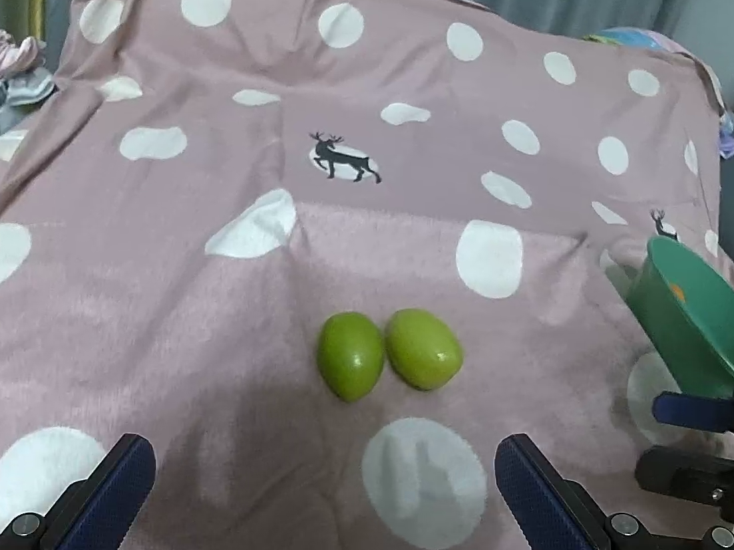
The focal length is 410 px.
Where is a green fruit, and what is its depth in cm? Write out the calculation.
Position in the image: (424, 351)
Edge pixels: (390, 318), (450, 377)
Span in pixels = sqrt((450 - 390)^2 + (377 - 318)^2) = 84 px
True span: about 4.6 cm
Depth = focal length * true span / span in pixels = 410 * 4.6 / 84 = 22.5 cm
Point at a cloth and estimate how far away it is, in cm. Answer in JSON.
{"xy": [143, 261], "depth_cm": 24.3}
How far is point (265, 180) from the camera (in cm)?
30.9
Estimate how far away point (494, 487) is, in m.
0.188
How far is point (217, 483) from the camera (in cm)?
14.4
